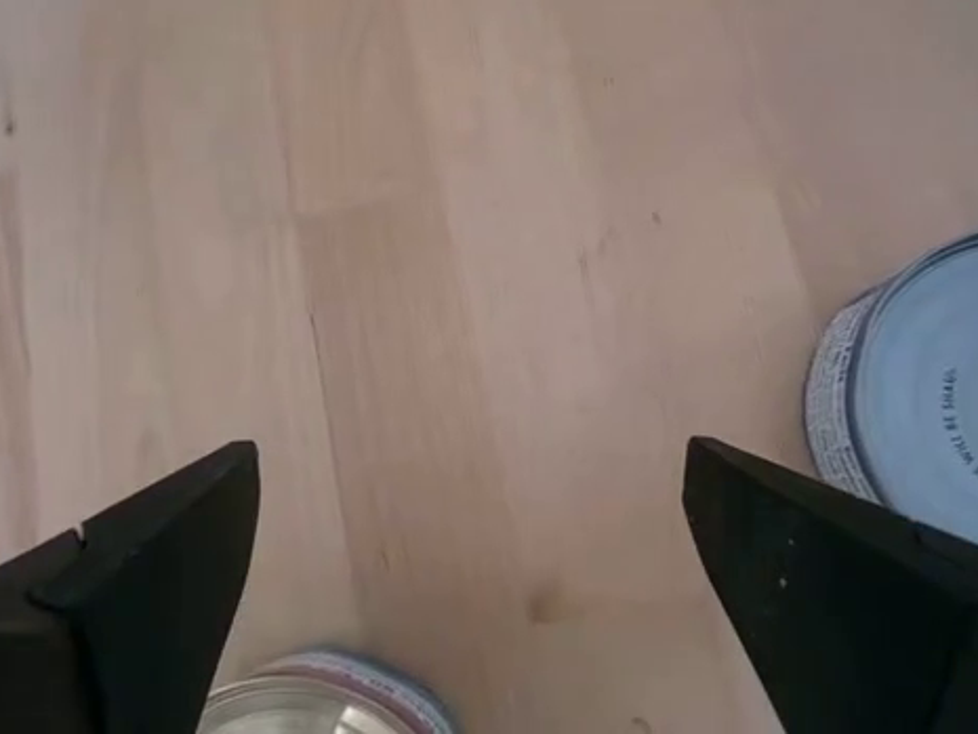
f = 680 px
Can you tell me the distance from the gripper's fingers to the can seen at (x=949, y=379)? About 0.122 meters.
